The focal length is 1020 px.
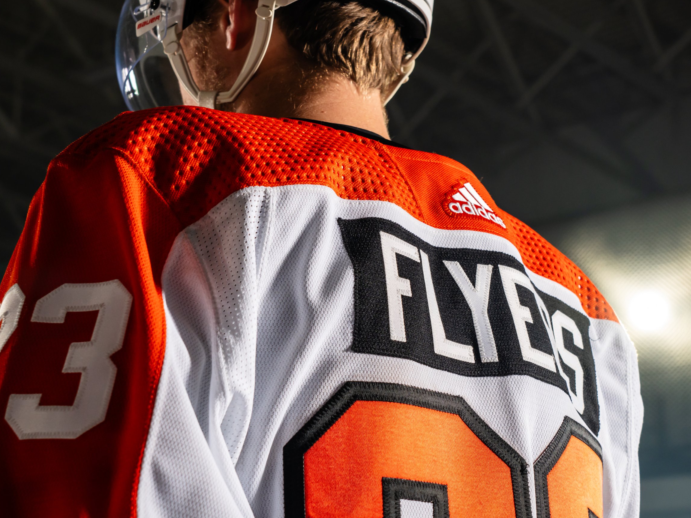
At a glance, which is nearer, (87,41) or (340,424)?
(340,424)

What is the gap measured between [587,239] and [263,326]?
7378 mm

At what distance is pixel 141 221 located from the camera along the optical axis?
64cm

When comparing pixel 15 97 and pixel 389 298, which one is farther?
pixel 15 97

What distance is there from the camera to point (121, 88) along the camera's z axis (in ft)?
4.37

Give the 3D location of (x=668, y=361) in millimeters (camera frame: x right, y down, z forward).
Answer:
(2388, 759, 7440)

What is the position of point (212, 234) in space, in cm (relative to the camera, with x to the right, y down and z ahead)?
(-8, -2, 65)

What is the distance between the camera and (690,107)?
759cm

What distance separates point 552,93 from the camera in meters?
7.74

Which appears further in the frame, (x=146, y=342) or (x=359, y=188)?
(x=359, y=188)

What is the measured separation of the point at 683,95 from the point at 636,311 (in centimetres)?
166

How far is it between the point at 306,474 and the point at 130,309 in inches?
5.9

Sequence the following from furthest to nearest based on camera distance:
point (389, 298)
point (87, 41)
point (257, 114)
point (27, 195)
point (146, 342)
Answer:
point (27, 195) → point (87, 41) → point (257, 114) → point (389, 298) → point (146, 342)

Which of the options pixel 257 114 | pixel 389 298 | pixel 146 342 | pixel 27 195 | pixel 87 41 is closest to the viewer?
pixel 146 342

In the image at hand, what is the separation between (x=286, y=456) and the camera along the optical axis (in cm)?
63

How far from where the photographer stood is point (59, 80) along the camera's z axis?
751 centimetres

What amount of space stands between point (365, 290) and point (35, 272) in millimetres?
216

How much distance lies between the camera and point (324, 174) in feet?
2.37

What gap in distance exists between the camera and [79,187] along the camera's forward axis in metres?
0.65

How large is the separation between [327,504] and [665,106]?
24.9 ft

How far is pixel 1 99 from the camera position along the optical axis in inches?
328

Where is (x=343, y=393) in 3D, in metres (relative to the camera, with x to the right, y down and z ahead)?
(0.00, 0.09, 0.66)

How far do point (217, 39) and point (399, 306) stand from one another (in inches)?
15.4
